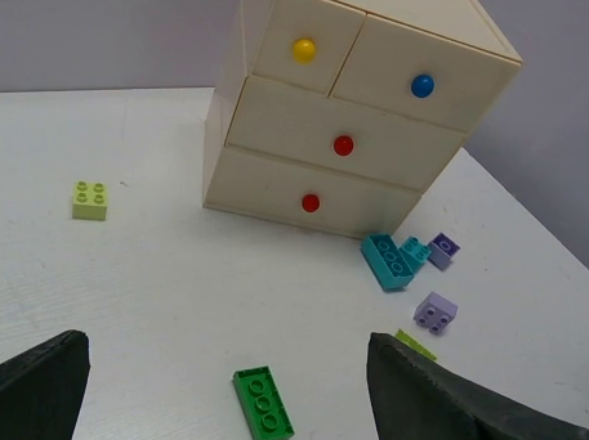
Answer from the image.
For the lilac brick at (434, 313) versus the yellow knob at (302, 49), closer to the camera is the yellow knob.
The red knob at (343, 146) lies at a distance from the blue knob at (423, 85) of about 9 centimetres.
To fit around the lilac brick at (434, 313), the fingers should spread 4 centimetres.
